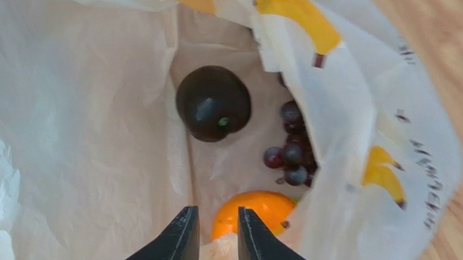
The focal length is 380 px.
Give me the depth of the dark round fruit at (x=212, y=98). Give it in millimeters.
305 millimeters
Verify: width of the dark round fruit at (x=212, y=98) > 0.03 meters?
yes
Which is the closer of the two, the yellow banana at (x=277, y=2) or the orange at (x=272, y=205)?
the yellow banana
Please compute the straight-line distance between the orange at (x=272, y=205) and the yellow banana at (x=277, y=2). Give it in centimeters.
18.5 centimeters
